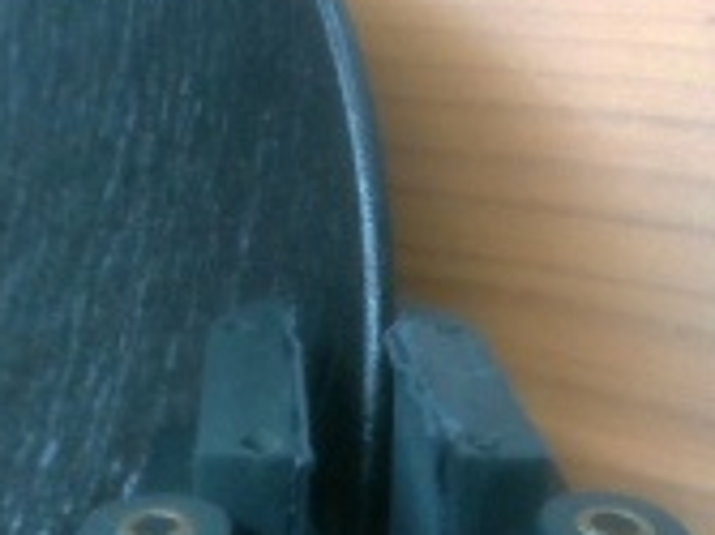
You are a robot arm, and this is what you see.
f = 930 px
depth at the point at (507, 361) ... 13.2 cm
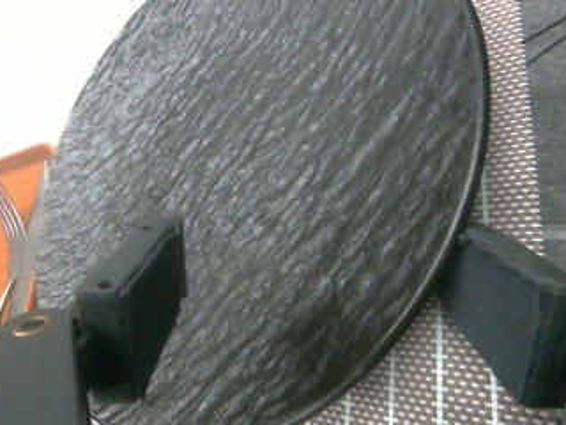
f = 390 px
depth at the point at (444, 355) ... 10.4 cm
